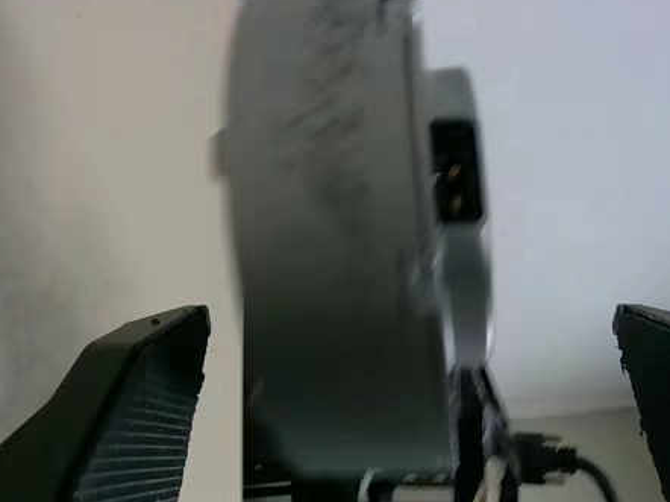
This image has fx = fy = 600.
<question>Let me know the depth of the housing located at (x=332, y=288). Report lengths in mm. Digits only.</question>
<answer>82</answer>
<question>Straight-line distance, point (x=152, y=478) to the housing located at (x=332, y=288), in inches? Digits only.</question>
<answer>1.4</answer>
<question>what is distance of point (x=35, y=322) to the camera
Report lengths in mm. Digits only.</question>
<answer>195</answer>
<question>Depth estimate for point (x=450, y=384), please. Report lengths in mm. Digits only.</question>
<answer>82</answer>
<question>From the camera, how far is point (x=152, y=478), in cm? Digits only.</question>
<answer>7.9</answer>
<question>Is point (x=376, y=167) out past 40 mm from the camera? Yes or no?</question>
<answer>yes</answer>
